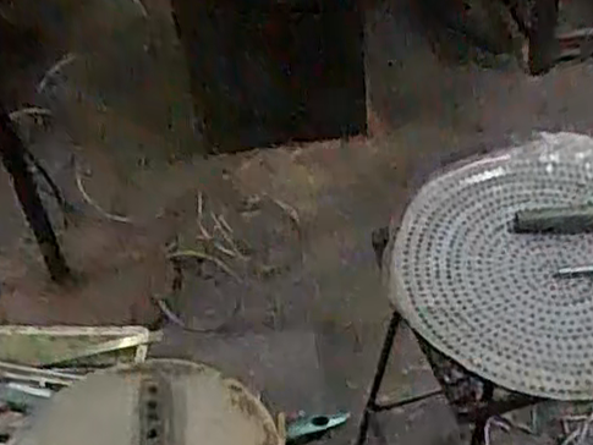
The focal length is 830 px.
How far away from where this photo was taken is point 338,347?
177.3cm

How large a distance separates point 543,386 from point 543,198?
0.279 meters

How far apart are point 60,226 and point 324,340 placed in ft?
2.000

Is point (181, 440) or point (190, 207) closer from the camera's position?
point (181, 440)

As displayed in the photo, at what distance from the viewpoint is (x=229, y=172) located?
63.63 inches

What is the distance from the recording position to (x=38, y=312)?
77.35 inches

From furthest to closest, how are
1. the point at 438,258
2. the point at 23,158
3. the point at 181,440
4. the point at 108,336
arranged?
the point at 23,158
the point at 438,258
the point at 108,336
the point at 181,440

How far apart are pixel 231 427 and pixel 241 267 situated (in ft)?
3.926

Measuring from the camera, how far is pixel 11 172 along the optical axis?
5.594 ft

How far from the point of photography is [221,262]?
1.757 meters

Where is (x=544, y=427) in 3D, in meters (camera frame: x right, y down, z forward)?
(0.443, 0.366, 1.451)

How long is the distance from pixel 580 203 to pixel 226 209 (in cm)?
86.8

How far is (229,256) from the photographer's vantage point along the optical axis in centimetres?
176.0

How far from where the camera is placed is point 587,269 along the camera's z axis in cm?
91.7

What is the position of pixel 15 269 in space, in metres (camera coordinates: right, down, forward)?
(-0.616, 0.104, 1.886)

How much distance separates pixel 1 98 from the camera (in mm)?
1630

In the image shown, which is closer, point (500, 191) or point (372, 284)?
point (500, 191)

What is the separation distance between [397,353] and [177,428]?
36.86 inches

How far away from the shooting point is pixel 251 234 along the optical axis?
1.766 metres

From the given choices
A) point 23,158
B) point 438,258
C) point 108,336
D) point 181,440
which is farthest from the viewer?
point 23,158

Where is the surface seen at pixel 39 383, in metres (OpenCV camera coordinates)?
(-0.230, 0.145, 0.767)

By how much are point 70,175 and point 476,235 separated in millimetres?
1016
